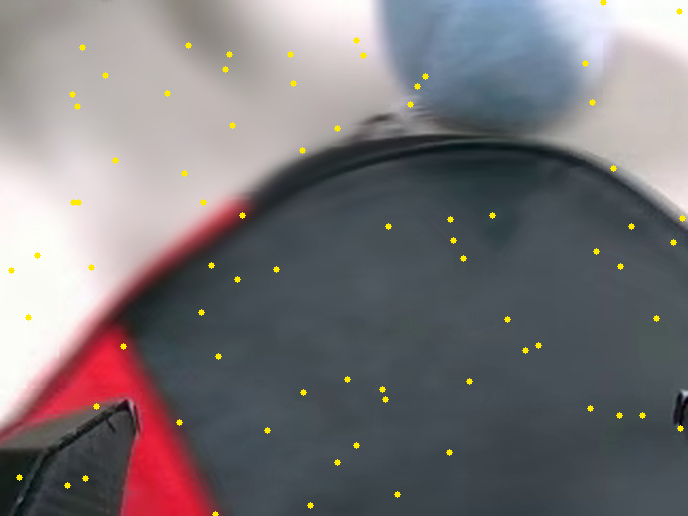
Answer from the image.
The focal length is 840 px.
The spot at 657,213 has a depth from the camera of 26 cm.
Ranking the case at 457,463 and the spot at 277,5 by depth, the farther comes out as the spot at 277,5.
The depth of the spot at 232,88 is 30 cm.
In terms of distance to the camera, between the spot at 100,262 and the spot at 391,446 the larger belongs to the spot at 100,262.
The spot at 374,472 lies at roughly 22 cm from the camera.
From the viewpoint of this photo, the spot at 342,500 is 21 cm away.
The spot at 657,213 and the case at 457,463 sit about 10 cm from each other.
